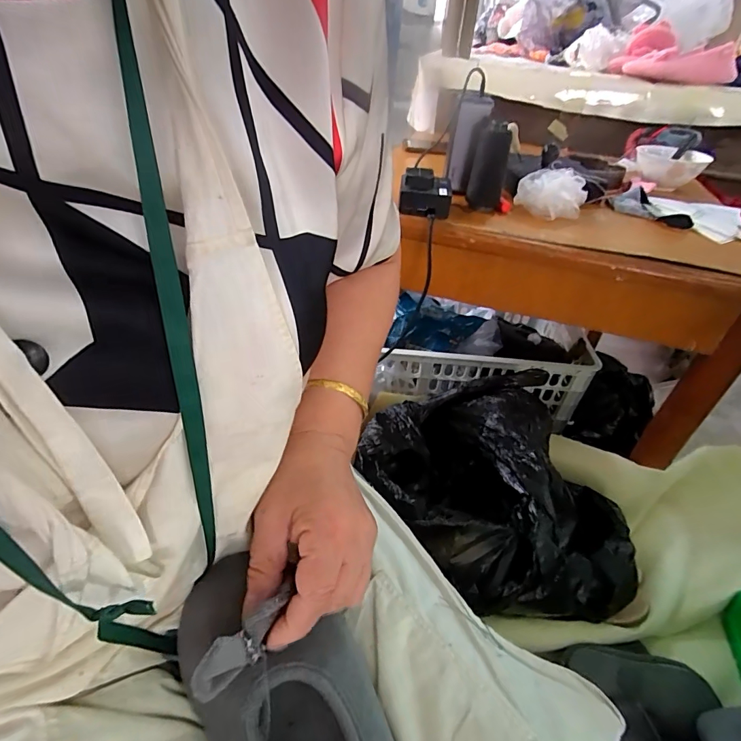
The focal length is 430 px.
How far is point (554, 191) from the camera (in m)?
0.60
